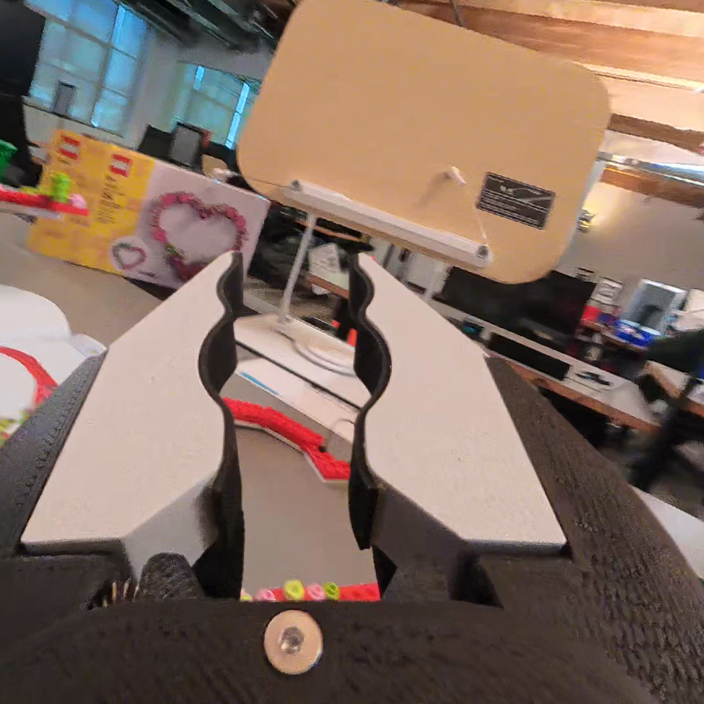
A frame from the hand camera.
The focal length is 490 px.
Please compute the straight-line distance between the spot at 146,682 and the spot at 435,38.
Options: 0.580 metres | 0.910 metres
0.580 metres

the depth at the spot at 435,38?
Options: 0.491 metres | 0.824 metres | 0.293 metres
0.491 metres

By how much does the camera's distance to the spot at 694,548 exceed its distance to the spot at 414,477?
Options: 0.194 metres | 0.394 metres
0.394 metres

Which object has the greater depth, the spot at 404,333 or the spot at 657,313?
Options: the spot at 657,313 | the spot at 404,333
the spot at 657,313

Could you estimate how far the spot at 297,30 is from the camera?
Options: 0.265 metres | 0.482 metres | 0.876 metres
0.482 metres

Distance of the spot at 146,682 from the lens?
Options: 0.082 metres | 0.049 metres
0.049 metres

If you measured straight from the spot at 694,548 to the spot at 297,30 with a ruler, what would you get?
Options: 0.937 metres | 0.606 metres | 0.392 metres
0.606 metres

